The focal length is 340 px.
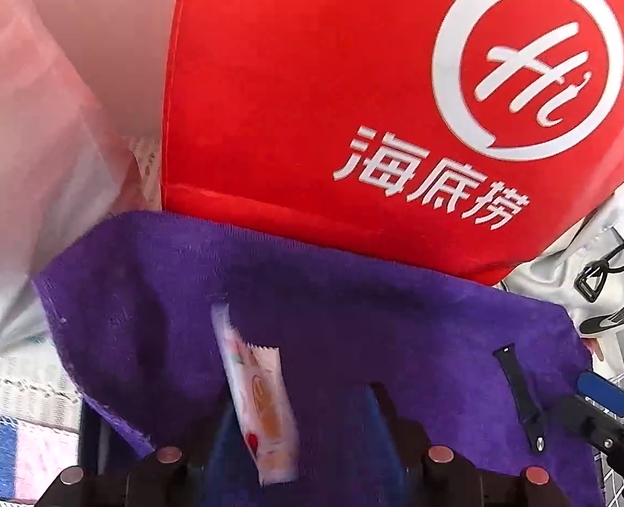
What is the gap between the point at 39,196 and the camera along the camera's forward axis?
0.086 meters

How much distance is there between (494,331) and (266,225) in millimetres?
180

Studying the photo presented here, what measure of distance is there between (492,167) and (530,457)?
20.5 cm

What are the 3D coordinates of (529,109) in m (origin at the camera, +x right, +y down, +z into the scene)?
(0.079, -0.057, 0.097)

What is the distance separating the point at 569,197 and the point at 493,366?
13.1 cm

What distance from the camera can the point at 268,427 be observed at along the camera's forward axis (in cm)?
12.8

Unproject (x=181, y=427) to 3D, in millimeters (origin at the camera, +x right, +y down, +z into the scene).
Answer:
(-53, 68, 115)

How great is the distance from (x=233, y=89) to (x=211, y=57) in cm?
1.4

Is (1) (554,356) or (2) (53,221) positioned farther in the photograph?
(1) (554,356)

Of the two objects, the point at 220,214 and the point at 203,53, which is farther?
the point at 220,214

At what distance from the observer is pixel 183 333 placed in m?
0.135

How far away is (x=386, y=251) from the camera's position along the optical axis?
6.69 inches

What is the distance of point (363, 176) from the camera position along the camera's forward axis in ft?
0.423

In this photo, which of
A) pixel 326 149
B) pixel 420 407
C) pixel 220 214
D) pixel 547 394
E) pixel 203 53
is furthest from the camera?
pixel 547 394

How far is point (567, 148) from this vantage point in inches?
4.31

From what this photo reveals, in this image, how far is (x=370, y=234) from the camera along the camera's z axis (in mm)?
159

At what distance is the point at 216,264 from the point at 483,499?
13.0 centimetres

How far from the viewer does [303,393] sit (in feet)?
0.485

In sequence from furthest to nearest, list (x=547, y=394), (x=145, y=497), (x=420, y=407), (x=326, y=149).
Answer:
(x=547, y=394) > (x=420, y=407) > (x=326, y=149) > (x=145, y=497)

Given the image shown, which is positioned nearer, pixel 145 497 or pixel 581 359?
pixel 145 497

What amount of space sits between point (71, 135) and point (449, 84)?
12.9 centimetres

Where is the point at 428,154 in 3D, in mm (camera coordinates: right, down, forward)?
(44, -39, 119)

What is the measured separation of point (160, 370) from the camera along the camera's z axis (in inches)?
4.75
